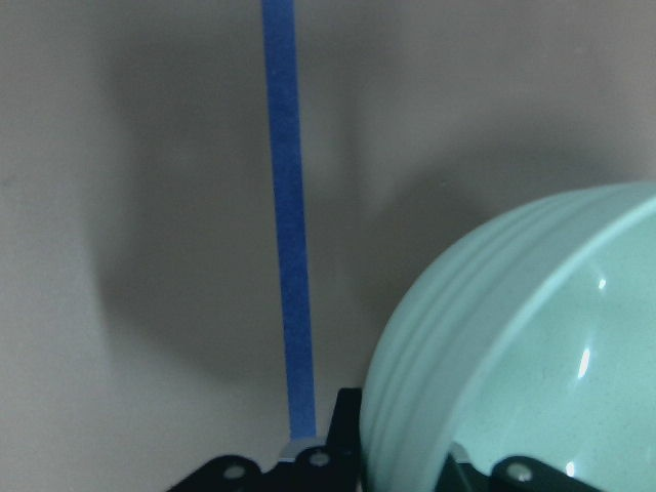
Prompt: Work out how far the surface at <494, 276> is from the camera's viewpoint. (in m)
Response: Somewhere near 0.107 meters.

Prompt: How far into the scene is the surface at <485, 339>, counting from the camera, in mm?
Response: Around 96 millimeters.

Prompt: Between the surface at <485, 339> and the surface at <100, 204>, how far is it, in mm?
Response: Roughly 128 millimeters in a straight line.

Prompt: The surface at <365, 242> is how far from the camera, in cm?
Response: Its depth is about 17.6 centimeters.

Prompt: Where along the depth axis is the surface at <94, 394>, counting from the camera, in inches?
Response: 6.9 inches, roughly.

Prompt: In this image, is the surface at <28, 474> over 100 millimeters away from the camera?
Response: Yes

